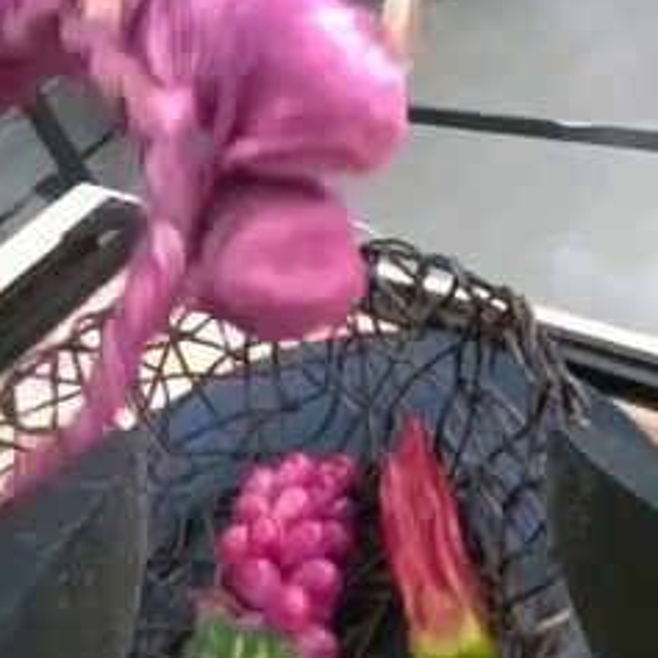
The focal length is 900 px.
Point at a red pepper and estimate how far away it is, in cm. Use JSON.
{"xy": [453, 645], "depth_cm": 33.4}
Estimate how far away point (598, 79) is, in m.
2.355
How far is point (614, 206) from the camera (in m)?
1.952
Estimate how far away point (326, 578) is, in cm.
36.6
